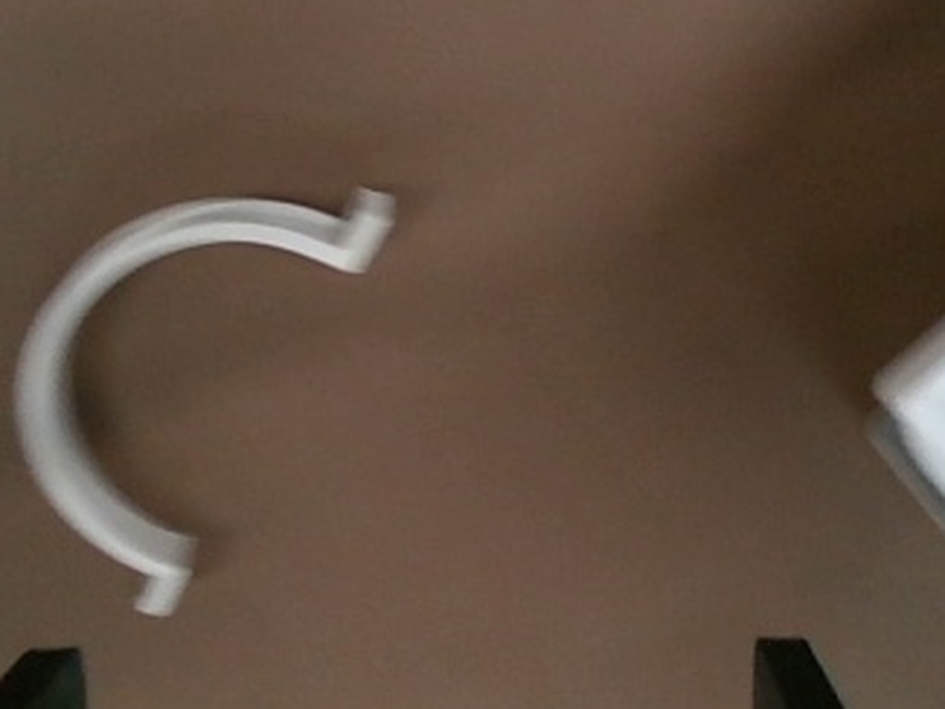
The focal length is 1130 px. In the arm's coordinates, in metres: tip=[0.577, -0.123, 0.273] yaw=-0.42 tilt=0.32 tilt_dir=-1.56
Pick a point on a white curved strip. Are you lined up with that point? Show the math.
White curved strip: at (344, 242)
Spot straight below the gripper: (363, 132)
Gap right in the image ≈ -0.010 m
Gap up in the image ≈ -0.036 m
Image right, in the arm's axes = (cos(yaw), sin(yaw)) = (cos(-0.42), sin(-0.42)) = (0.913, -0.408)
Image up, in the arm's axes = (-sin(yaw), cos(yaw)) = (0.408, 0.913)
Move = gap right × image right + gap up × image up = -0.010 × (0.913, -0.408) + (-0.036) × (0.408, 0.913) = (-0.024, -0.029) m
New position = tip + move = (0.577, -0.123) + (-0.024, -0.029) = (0.553, -0.152) m
Distance to move = √((-0.024)² + (-0.029)²) = 0.038 m
Lined up (within 0.02 m)? 0.038 ≥ 0.02, so no
